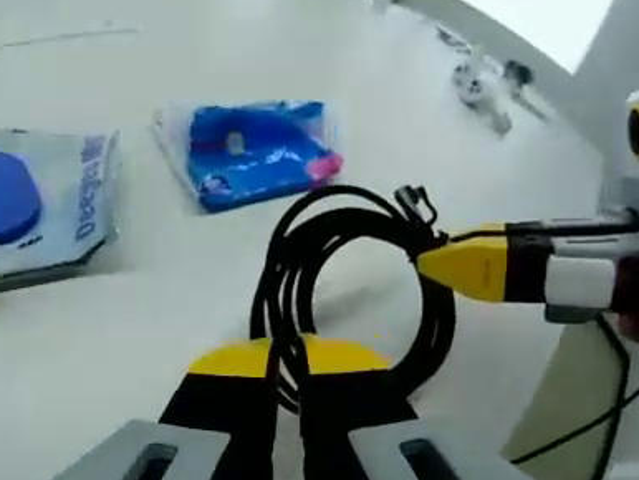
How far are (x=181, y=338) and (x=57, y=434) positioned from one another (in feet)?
0.28

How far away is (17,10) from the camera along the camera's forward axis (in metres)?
0.29

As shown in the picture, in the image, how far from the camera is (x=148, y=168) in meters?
0.23

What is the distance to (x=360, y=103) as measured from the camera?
1.367ft

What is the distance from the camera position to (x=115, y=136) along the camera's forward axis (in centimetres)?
20.7

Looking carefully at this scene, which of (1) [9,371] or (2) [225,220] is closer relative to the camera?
(1) [9,371]

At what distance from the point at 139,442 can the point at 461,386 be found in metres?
0.21

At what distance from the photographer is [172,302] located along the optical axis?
17.6cm

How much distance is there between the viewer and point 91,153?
0.19 meters

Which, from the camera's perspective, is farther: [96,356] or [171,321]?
[171,321]

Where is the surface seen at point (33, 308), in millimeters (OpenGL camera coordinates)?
(-145, -42, -136)

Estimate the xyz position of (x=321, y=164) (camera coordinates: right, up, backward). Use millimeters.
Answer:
(3, 61, -284)

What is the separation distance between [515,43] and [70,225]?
2.29m

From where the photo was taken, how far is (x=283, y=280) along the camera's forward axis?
0.15 meters

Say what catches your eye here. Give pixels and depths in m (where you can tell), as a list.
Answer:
- thin black wire (591, 424)
- blue tissue pack (250, 149): 0.261 m
- white table (143, 30): 0.357 m
- black coiled cable (350, 262)

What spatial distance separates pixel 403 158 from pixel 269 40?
0.28 m

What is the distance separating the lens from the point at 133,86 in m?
0.28

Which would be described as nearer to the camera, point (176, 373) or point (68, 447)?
point (68, 447)
